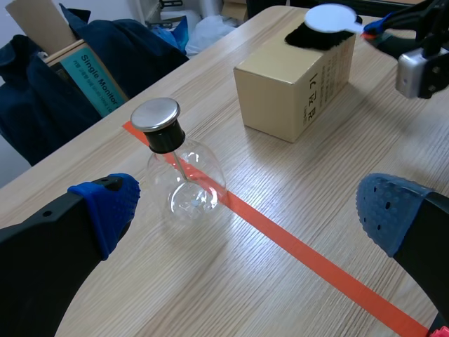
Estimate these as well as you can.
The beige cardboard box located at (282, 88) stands 102 millimetres high.
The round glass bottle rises 153 millimetres from the tabletop.
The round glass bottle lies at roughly 318 millimetres from the camera.
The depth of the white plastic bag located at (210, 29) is 1912 millimetres.
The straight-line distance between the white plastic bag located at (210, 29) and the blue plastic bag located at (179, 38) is 241 millimetres.
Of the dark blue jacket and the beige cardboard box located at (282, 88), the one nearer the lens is the beige cardboard box.
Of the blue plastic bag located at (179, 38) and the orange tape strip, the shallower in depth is the orange tape strip.
